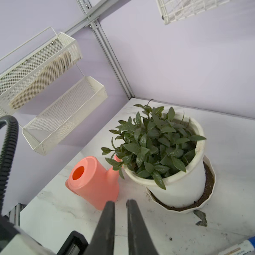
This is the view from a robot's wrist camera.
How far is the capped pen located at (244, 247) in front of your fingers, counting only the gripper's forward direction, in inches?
It's 2.4 in.
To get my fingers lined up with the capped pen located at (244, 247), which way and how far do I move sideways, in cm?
20.0 cm to the right, more or less.
